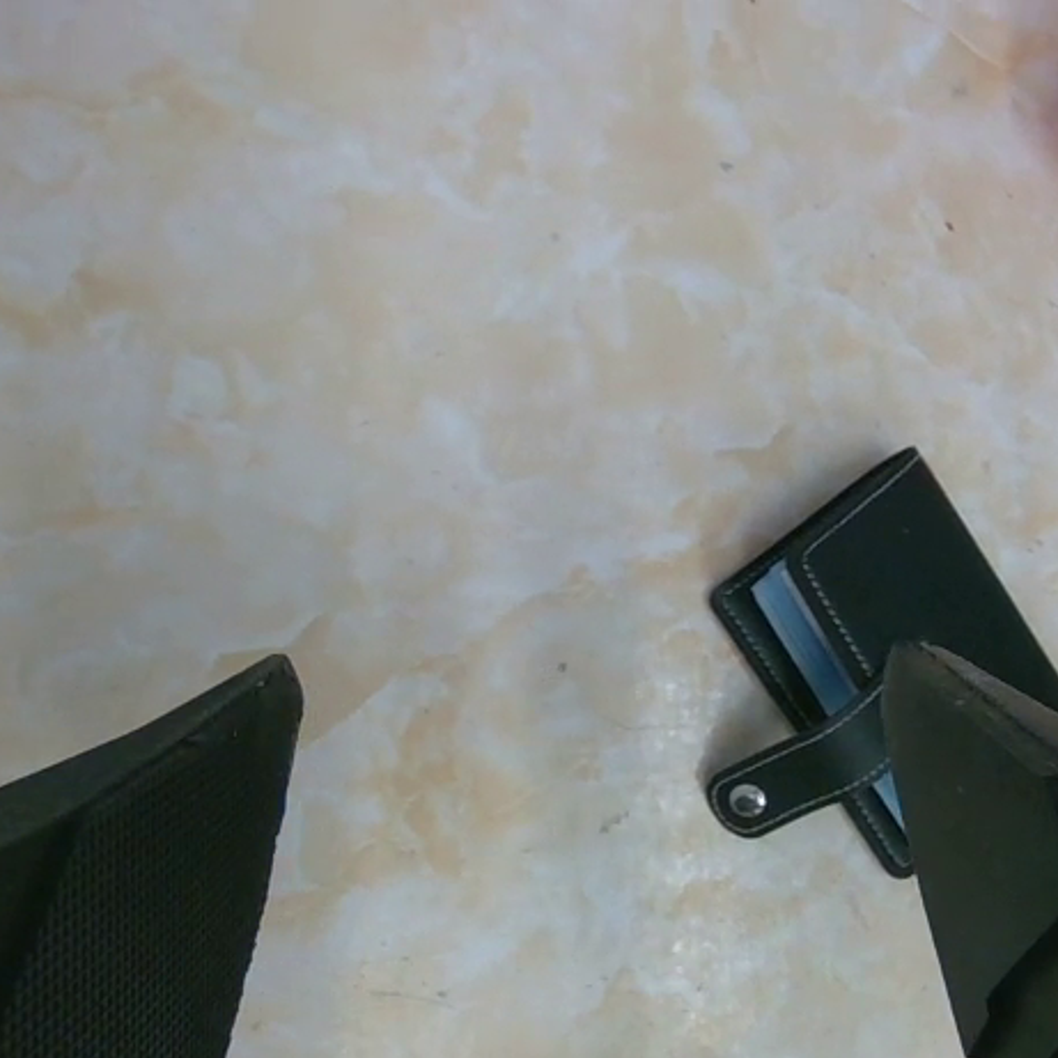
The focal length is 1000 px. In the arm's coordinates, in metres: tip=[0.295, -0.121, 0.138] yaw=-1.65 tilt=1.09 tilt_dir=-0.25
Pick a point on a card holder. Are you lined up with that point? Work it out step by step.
Card holder: pixel (877, 579)
Where the gripper would land, going straight down: (459, 699)
Offset right in the picture ~ 0.113 m
Offset up in the picture ~ 0.034 m
Picture right, in the arm's axes = (cos(yaw), sin(yaw)) = (cos(-1.65), sin(-1.65)) = (-0.079, -0.997)
Picture up, in the arm's axes = (-sin(yaw), cos(yaw)) = (0.997, -0.079)
Move = offset right * picture right + offset up * picture up = 0.113 * (-0.079, -0.997) + 0.034 * (0.997, -0.079) = (0.025, -0.115) m
New position = tip + move = (0.295, -0.121) + (0.025, -0.115) = (0.320, -0.236) m
Length of the move = sqrt(0.025**2 + (-0.115)**2) = 0.118 m
Lined up (within 0.02 m)? 0.118 >= 0.02, so no
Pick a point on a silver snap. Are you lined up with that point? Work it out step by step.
Silver snap: pixel (749, 797)
Where the gripper would land, going straight down: (459, 699)
Offset right in the picture ~ 0.078 m
Offset up in the picture ~ -0.026 m
Picture right, in the arm's axes = (cos(yaw), sin(yaw)) = (cos(-1.65), sin(-1.65)) = (-0.079, -0.997)
Picture up, in the arm's axes = (-sin(yaw), cos(yaw)) = (0.997, -0.079)
Move = offset right * picture right + offset up * picture up = 0.078 * (-0.079, -0.997) + (-0.026) * (0.997, -0.079) = (-0.032, -0.076) m
New position = tip + move = (0.295, -0.121) + (-0.032, -0.076) = (0.263, -0.197) m
Length of the move = sqrt((-0.032)**2 + (-0.076)**2) = 0.082 m
Lined up (within 0.02 m)? 0.082 >= 0.02, so no
